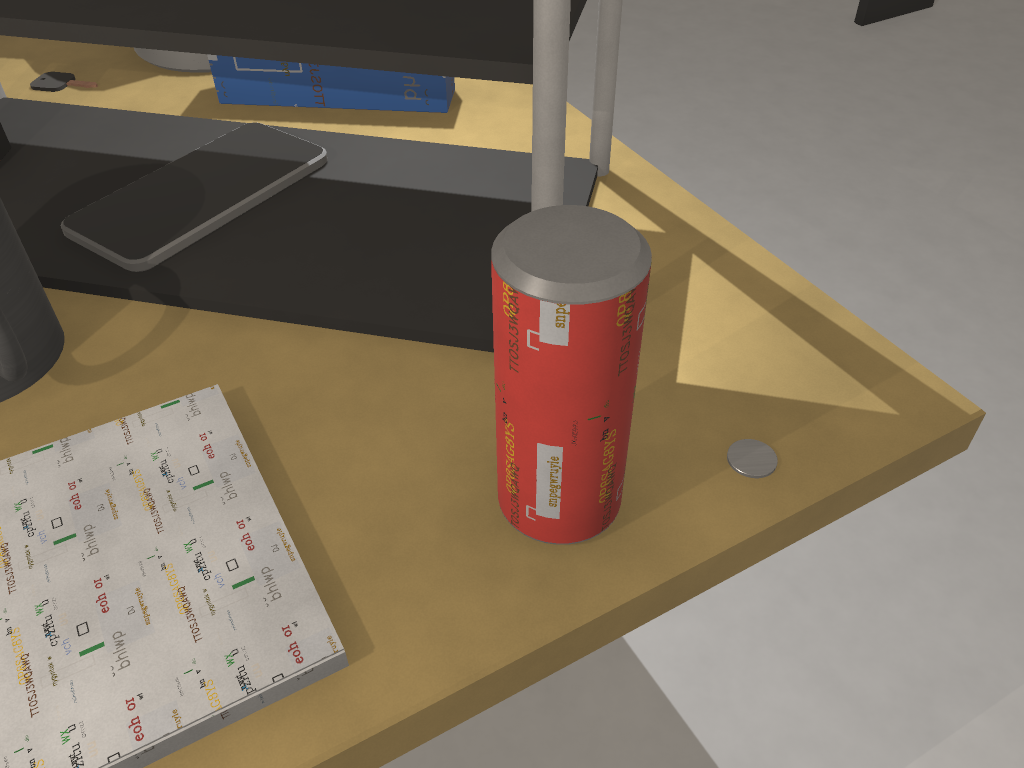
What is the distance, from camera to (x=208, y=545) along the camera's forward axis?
0.350 m

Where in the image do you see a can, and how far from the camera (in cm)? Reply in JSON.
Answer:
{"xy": [566, 367], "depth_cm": 28.9}

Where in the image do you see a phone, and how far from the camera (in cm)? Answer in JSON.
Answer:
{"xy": [192, 196], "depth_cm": 52.9}

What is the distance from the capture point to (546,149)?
0.356 meters

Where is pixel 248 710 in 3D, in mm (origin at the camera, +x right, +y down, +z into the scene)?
(-93, 115, 308)

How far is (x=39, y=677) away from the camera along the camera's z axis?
12.17 inches

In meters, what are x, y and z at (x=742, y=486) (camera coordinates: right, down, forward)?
(0.101, 0.045, 0.384)

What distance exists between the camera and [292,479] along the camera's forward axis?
38.9 centimetres

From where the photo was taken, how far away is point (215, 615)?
32.7 centimetres

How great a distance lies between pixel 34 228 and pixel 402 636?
36.0 centimetres

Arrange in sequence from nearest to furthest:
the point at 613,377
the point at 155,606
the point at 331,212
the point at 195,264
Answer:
the point at 613,377, the point at 155,606, the point at 195,264, the point at 331,212

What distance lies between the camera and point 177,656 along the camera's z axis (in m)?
0.315

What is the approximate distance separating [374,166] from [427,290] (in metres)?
0.139

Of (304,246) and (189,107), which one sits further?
(189,107)

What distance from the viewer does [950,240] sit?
1728mm

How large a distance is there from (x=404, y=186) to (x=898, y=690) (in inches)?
34.66

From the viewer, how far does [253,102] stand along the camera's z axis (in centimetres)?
64.9

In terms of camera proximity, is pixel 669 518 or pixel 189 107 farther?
pixel 189 107

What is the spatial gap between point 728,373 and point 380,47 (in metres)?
0.224
